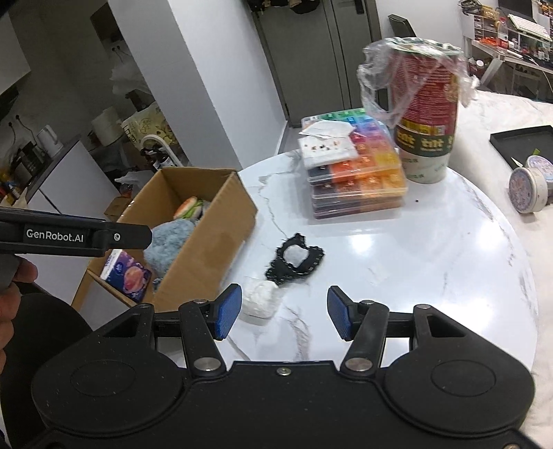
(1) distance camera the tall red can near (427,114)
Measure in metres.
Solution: 0.266 m
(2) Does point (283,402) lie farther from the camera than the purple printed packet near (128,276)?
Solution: no
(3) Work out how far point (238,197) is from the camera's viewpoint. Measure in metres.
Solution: 0.322 m
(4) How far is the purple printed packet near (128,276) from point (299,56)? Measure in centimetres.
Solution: 174.2 cm
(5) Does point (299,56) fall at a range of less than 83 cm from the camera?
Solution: no
